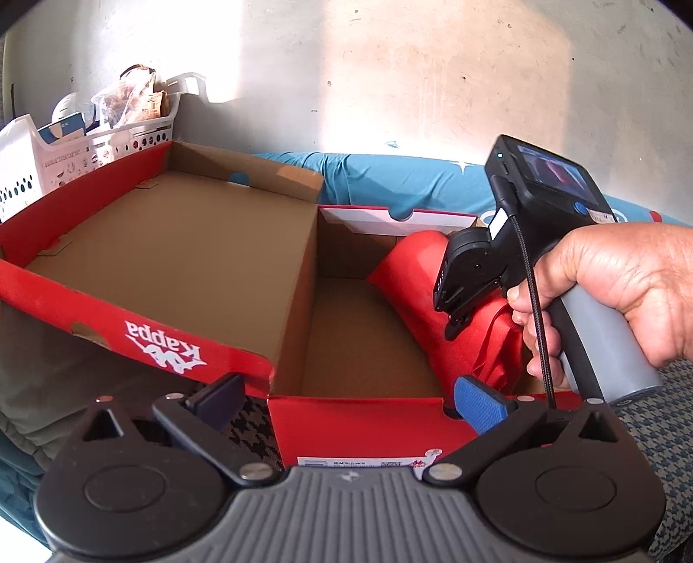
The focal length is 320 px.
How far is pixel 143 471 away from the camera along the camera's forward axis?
1.98 inches

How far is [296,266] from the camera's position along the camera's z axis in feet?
0.904

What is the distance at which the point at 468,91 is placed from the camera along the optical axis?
50.6 cm

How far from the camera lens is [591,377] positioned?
0.114 m

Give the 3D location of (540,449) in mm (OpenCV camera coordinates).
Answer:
(45, 35, 62)

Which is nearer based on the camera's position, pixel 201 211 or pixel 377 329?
pixel 201 211

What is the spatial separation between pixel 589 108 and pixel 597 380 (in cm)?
73.6

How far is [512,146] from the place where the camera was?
15.7 cm

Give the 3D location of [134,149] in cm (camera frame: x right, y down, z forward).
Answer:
(-37.8, -26.9, 42.7)

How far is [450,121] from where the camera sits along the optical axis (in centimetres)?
54.4

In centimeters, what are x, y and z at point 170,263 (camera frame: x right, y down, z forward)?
(-13.9, -3.1, 22.1)

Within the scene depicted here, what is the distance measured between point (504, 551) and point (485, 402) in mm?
79

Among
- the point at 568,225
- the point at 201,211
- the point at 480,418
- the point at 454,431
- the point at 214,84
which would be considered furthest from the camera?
the point at 214,84

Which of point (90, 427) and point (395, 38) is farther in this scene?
point (395, 38)

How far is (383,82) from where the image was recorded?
20.18 inches

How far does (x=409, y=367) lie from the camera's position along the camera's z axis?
13.71 inches

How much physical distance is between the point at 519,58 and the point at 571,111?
0.167m

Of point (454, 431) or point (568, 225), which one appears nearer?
point (568, 225)

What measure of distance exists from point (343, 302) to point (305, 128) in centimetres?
38.0

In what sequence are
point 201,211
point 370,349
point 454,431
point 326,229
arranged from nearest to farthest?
point 454,431 < point 201,211 < point 370,349 < point 326,229

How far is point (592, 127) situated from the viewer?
1.636 ft

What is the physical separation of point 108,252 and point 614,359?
1.082ft

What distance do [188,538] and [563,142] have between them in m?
0.804
